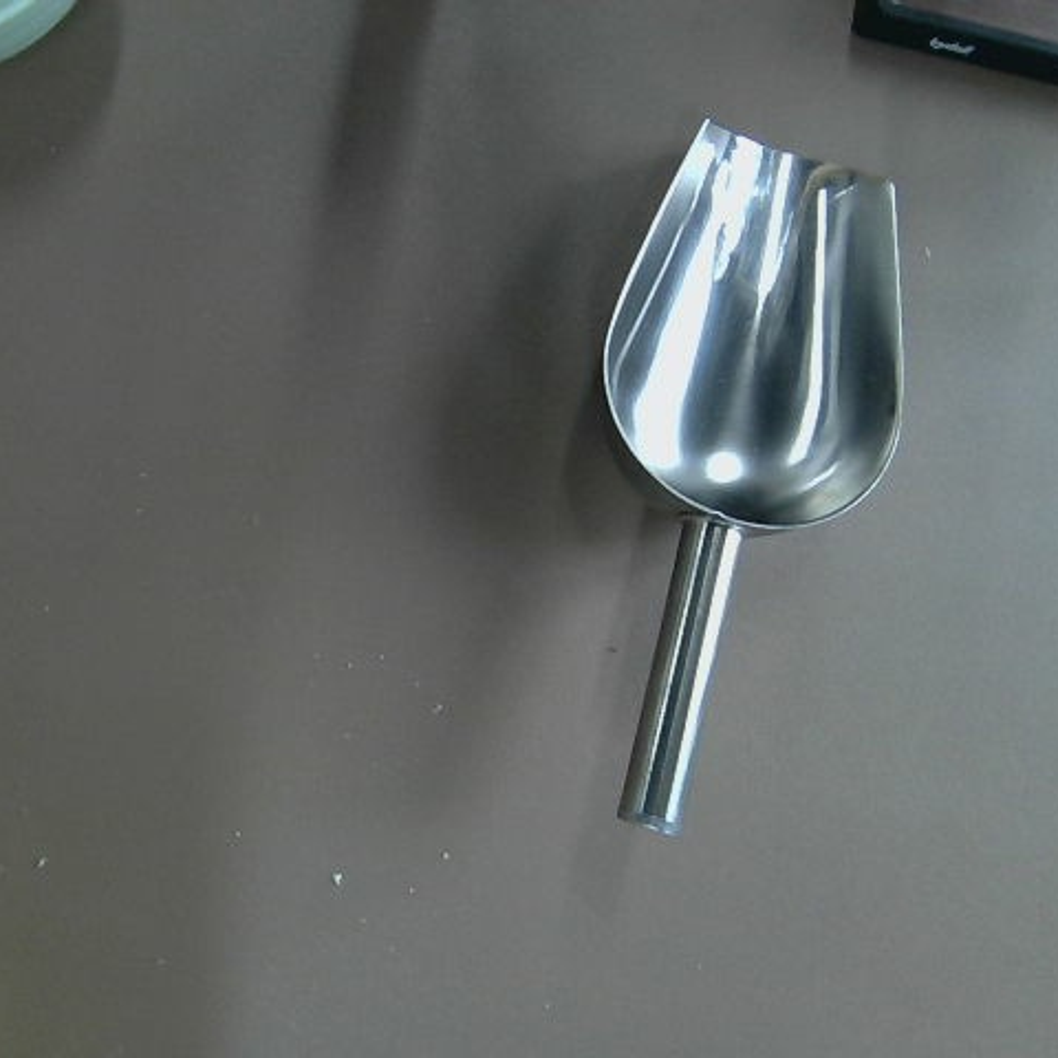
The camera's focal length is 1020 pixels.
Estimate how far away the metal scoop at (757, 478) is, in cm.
32.0
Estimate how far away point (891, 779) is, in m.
0.36
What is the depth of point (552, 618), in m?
0.35
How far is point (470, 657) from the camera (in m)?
0.35
